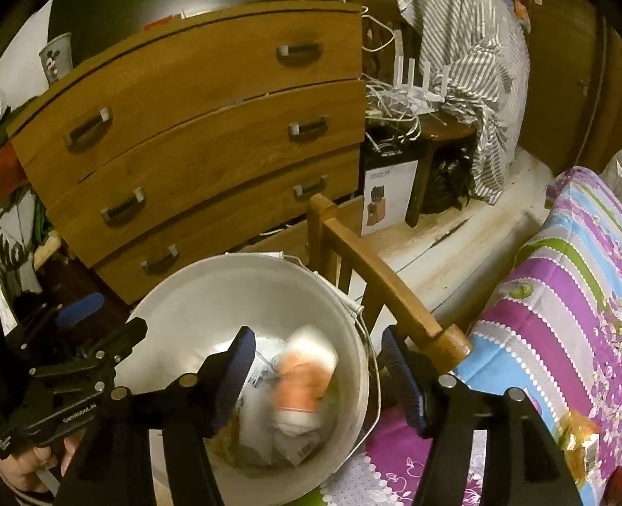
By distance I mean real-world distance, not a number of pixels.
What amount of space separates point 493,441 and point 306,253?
0.763 meters

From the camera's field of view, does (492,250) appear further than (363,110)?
Yes

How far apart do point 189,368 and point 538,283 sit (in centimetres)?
49.4

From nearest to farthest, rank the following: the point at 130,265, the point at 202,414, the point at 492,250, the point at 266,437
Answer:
1. the point at 202,414
2. the point at 266,437
3. the point at 130,265
4. the point at 492,250

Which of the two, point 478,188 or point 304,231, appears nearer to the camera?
point 304,231

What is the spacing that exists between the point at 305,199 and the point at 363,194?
224 millimetres

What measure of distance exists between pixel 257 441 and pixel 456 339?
0.893ft

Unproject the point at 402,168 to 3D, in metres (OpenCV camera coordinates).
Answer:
(0.310, -0.290, 0.801)

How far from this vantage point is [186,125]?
394 mm

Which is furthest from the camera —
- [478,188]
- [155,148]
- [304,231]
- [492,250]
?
[478,188]

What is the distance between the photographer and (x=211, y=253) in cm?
63.9

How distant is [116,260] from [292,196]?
19.01 inches

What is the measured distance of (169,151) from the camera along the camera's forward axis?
0.407 meters

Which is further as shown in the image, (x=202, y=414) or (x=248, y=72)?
(x=248, y=72)

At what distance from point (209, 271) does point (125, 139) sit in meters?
0.334

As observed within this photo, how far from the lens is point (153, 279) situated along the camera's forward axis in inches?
22.53

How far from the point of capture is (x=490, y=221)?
100.4 centimetres

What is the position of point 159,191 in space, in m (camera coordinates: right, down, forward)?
(-0.306, -0.129, 0.444)

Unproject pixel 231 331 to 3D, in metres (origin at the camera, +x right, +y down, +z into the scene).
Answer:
(-0.115, 0.111, 0.340)

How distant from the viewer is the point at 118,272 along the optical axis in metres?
0.494

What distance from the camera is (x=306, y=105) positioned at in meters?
0.499

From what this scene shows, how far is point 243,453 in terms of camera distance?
0.244 meters

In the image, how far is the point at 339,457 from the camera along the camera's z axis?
0.135m
